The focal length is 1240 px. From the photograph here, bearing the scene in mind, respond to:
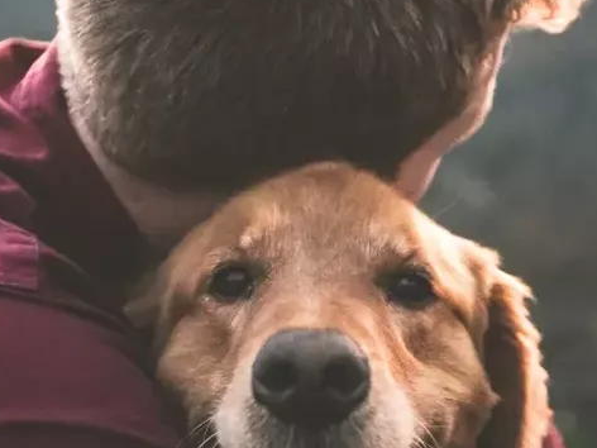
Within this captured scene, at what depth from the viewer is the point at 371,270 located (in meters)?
1.57

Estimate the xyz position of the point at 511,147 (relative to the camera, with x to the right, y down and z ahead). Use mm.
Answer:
(850, -305, 4944)

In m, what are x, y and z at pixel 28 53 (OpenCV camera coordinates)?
(-0.41, -0.26, 1.88)

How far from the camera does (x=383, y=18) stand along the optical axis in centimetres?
141

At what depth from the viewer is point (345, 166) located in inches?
64.6

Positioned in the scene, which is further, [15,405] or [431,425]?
[431,425]

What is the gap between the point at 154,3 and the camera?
140 centimetres

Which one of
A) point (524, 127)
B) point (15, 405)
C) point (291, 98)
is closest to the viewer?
point (15, 405)

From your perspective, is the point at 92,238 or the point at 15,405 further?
the point at 92,238

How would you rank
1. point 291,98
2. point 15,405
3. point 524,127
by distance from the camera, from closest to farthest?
point 15,405, point 291,98, point 524,127

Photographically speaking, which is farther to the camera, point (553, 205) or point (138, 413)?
point (553, 205)

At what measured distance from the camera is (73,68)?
153cm

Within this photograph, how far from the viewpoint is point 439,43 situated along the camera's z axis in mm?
1453

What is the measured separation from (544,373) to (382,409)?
1.54ft

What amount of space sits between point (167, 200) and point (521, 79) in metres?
3.39

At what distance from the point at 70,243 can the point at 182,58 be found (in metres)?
0.35

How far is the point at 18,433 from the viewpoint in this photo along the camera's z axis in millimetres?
1225

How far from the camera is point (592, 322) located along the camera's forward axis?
4993mm

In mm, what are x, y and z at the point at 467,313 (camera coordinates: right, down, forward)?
(231, 122, 1697)

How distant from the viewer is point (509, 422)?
1759mm

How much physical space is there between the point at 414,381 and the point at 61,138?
54 centimetres

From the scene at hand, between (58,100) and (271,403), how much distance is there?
50 centimetres

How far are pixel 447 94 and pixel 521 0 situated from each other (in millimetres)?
150
